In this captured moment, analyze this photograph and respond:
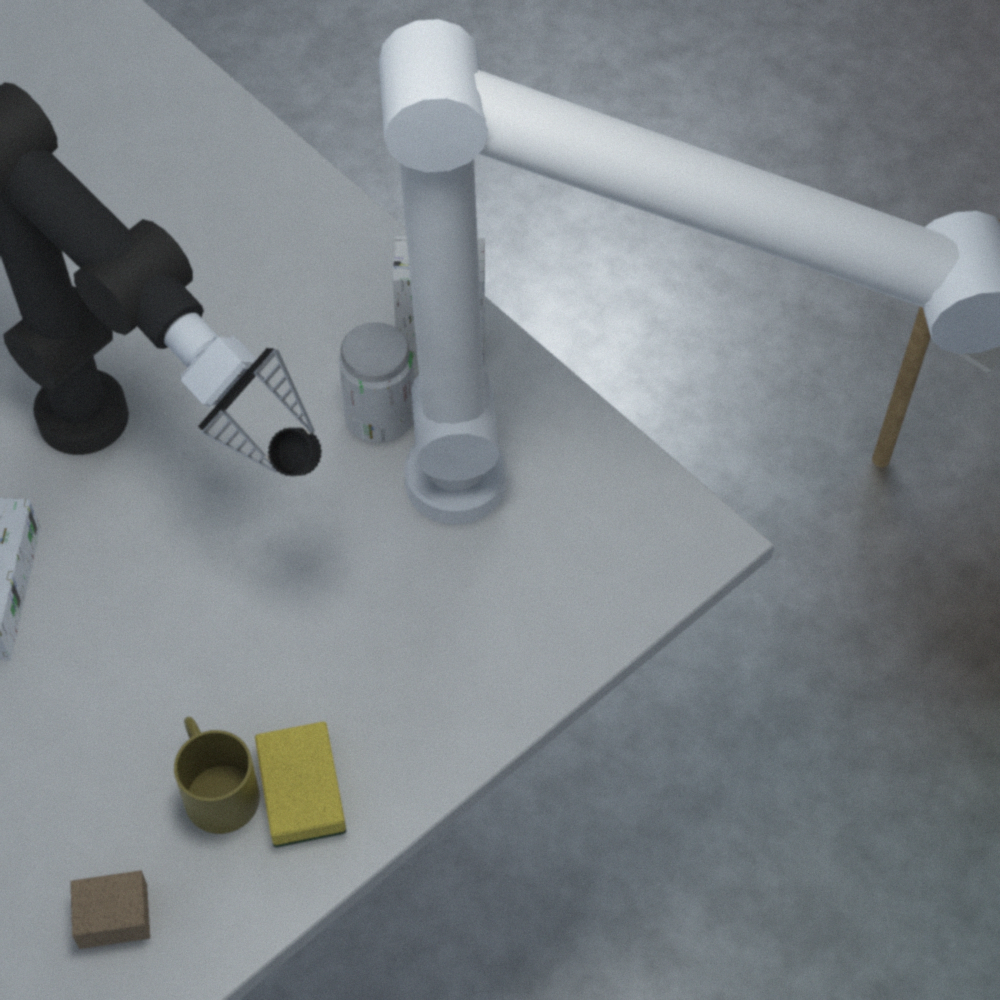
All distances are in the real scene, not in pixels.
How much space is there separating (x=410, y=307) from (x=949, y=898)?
111.3 centimetres

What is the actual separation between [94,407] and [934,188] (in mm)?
1718

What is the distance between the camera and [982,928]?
95.85 inches

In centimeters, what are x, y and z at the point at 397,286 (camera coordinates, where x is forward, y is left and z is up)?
(200.4, 11.2, 23.4)

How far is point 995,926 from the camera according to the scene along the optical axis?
2.436 meters

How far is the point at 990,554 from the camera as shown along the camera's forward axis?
2.759m

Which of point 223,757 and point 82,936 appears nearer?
point 82,936

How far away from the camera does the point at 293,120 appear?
10.653 ft

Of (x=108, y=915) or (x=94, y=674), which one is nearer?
(x=108, y=915)

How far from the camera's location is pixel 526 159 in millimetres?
1544

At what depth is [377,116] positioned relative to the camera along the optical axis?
3255 mm

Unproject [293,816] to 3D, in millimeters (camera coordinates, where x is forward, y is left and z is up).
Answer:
(1784, 202, -309)

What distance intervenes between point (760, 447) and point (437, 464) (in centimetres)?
105.6

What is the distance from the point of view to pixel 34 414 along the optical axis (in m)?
2.047

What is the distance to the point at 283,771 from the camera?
1.811 m

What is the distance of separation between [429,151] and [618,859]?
1248mm

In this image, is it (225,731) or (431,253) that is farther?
(225,731)
